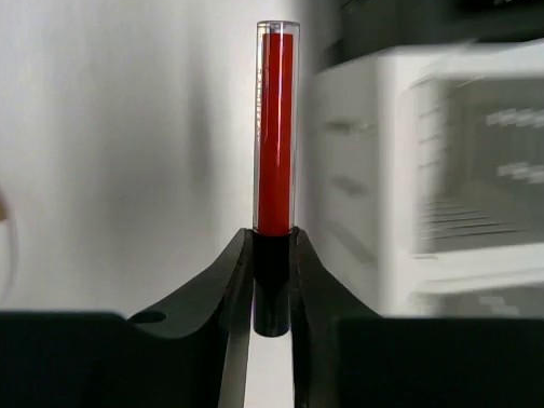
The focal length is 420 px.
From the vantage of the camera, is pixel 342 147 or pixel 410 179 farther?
pixel 342 147

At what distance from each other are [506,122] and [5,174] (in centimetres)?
29.6

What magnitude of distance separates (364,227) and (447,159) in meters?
0.049

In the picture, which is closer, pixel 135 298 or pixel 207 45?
pixel 207 45

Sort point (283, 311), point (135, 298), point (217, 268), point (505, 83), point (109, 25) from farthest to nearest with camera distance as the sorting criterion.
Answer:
point (135, 298) → point (109, 25) → point (505, 83) → point (283, 311) → point (217, 268)

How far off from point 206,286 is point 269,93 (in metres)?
0.067

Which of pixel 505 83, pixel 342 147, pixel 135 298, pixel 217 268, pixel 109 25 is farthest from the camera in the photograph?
pixel 135 298

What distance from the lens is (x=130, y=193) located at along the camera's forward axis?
0.963 feet

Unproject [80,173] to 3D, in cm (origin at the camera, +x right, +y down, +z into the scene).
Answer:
(-12.8, -2.1, 28.7)

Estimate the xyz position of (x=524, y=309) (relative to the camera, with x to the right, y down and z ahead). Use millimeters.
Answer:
(127, 53, 206)

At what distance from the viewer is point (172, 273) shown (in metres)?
0.309

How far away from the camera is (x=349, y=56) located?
0.779 feet

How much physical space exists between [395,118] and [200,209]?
0.559 feet

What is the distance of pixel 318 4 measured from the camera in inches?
10.97

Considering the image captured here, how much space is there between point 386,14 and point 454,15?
0.028 meters

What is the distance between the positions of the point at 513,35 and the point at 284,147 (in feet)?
0.365

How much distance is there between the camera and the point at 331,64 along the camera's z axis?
0.929 feet

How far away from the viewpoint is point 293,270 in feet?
0.344

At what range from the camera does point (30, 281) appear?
29.9 cm

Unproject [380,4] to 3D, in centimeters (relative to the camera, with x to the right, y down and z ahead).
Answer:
(4.8, -8.8, 18.0)

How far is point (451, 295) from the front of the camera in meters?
0.194

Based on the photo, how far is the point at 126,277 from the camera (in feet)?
1.005

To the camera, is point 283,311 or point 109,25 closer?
point 283,311
